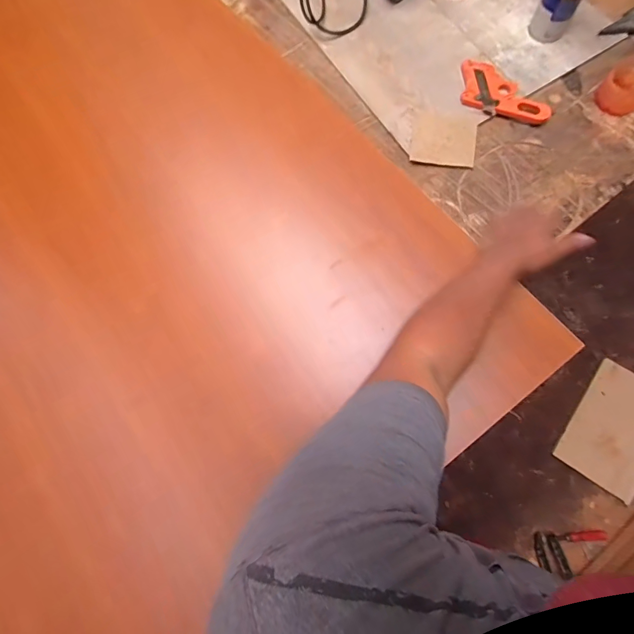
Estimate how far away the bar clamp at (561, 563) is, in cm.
114.5
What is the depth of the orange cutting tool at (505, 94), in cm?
68.5
